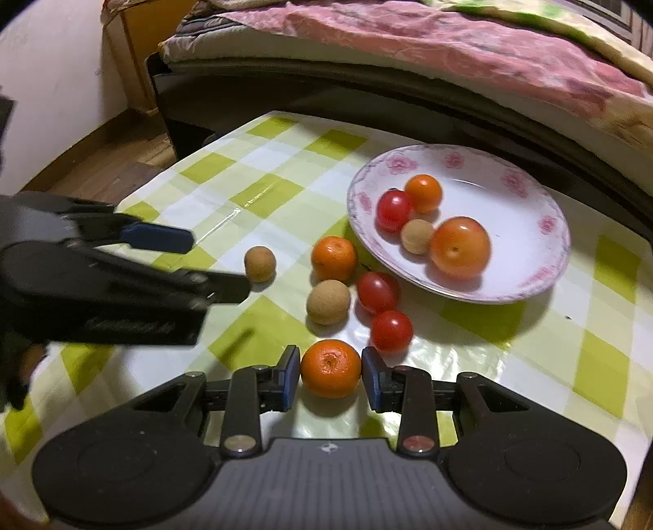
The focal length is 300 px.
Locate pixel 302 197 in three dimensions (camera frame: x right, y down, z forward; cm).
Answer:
(-2.5, -8.3, 28.3)

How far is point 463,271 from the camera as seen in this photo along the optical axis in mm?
182

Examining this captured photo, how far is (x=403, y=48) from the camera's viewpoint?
0.737ft

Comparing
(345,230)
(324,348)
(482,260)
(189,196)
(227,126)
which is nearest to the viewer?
(324,348)

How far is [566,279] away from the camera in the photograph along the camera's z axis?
198mm

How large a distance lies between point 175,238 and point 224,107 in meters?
0.490

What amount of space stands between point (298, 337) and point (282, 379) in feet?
0.314

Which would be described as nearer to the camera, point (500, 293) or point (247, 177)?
point (500, 293)

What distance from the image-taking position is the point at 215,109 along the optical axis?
1.793 ft

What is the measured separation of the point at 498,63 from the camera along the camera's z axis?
0.598 ft

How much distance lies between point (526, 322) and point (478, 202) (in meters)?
0.120

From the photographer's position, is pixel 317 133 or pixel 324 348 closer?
pixel 324 348

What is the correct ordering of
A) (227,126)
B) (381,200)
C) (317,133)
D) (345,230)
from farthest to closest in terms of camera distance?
(227,126), (317,133), (345,230), (381,200)

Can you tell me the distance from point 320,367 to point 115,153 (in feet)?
4.928

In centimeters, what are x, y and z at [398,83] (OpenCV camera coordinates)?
(8.0, -23.1, 28.9)

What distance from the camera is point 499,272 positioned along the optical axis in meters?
0.203

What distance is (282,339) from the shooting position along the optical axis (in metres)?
0.198

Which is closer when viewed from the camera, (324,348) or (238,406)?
(238,406)

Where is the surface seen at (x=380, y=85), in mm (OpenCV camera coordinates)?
(63, -237, 304)

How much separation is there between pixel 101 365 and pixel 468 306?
28.6 cm

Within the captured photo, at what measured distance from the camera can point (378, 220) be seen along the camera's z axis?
228 mm

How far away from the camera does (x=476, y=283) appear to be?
19.6 cm

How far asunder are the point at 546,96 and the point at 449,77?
0.103 metres
